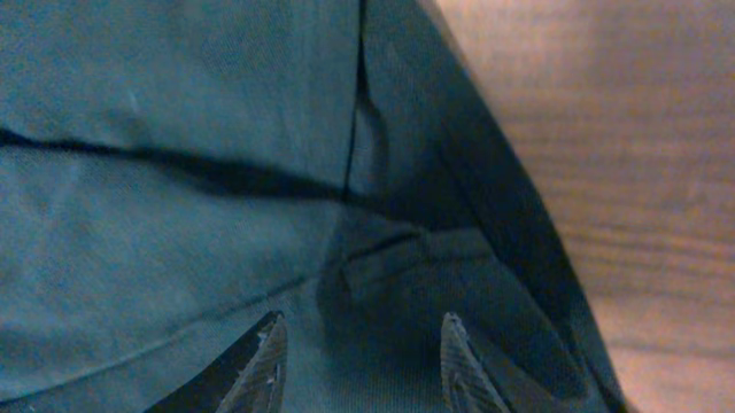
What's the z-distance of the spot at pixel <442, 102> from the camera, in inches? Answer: ~5.2 in
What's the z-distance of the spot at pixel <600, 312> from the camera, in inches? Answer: ~4.9 in
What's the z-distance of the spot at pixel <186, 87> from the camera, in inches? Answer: ~5.9 in
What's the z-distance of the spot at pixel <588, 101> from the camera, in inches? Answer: ~4.9 in
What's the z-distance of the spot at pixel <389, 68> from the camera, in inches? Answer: ~5.3 in
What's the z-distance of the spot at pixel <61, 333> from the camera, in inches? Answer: ~6.4 in
